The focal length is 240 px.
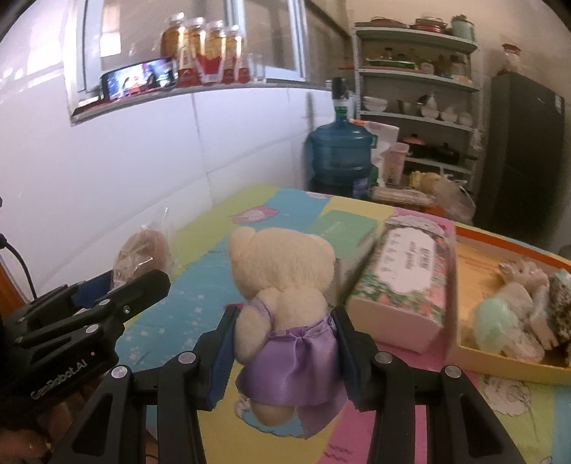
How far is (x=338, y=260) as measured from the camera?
0.683 feet

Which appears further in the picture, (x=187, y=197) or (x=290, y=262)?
(x=187, y=197)

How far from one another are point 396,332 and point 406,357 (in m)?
0.034

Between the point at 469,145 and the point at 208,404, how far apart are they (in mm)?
2197

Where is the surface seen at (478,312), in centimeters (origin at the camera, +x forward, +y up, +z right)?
(16.8, -7.5, 19.2)

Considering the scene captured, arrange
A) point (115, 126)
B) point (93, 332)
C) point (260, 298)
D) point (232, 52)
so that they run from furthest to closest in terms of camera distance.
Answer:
1. point (232, 52)
2. point (115, 126)
3. point (260, 298)
4. point (93, 332)

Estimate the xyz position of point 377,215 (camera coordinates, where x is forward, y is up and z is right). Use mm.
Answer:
(411, 32, 166)

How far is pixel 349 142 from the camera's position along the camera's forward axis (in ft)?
2.834

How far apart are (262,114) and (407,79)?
1.634 metres

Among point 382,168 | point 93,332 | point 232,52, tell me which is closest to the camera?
point 93,332

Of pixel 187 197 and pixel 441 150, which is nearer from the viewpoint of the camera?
pixel 187 197

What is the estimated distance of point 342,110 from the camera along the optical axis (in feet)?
2.819

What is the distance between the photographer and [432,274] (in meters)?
0.188

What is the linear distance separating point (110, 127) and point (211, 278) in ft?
0.967

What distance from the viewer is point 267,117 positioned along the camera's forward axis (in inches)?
26.37

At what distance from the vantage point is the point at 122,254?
5.14 inches

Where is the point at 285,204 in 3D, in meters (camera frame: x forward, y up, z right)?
(0.475, 0.056, 0.000)

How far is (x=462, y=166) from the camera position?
1.465 meters

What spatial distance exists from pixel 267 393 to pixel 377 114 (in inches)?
76.93

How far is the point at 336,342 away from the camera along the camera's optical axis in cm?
9.0

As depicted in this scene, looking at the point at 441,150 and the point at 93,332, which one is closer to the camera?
the point at 93,332

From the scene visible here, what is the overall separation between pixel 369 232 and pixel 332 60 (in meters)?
2.127

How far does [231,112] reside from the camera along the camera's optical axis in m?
0.528
